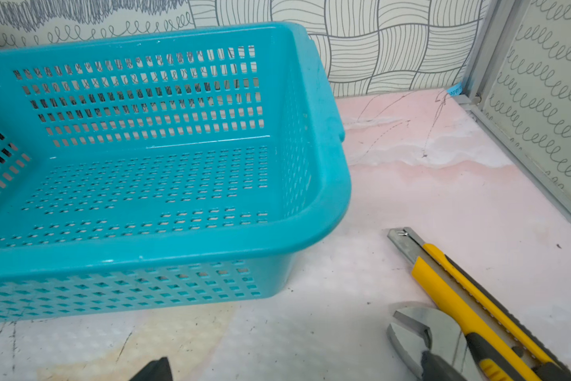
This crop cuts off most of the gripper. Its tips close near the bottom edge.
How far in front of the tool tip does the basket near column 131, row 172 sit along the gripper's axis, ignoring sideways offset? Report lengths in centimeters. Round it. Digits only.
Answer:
22
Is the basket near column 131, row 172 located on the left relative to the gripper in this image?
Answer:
Yes.
